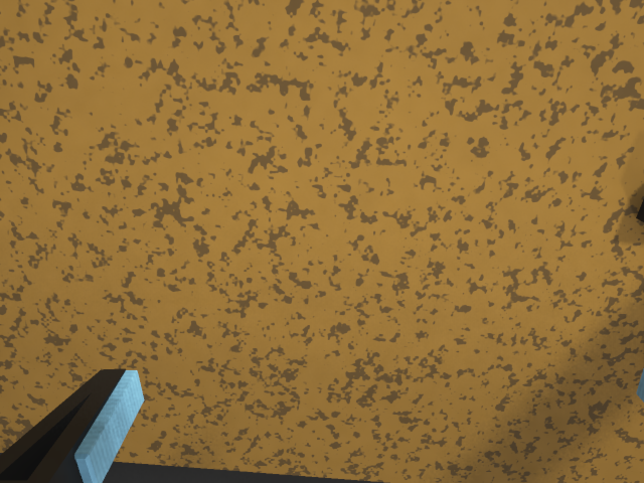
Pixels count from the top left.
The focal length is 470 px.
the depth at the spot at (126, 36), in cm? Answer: 21.4 cm
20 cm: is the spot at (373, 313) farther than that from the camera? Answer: yep
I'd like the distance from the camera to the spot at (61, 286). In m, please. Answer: 0.261 m
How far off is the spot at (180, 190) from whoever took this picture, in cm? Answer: 24.1 cm
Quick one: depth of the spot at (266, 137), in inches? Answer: 9.1 in
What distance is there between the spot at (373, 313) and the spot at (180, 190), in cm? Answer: 12.7 cm
